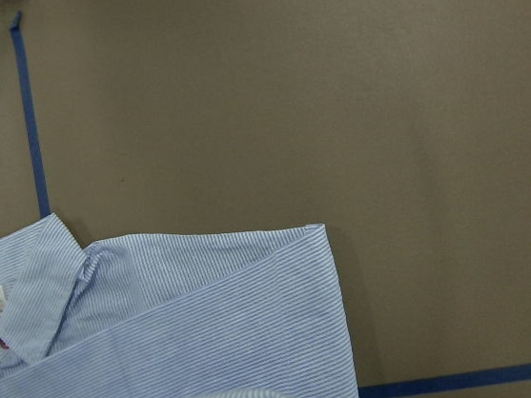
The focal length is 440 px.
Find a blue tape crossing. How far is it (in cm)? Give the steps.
Location: (15, 29)
Opposite edges: (14, 17), (44, 216)
Span in the image = √((44 − 14)² + (216 − 17)²) = 201 px
True span ≈ 17.8 cm
Distance = focal length × true span ÷ span in the image = 440 × 17.8 ÷ 201 = 39.0 cm
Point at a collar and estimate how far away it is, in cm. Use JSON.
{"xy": [40, 256], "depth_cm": 35.4}
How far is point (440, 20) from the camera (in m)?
0.302
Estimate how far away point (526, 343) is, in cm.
27.5
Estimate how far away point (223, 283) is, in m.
0.322
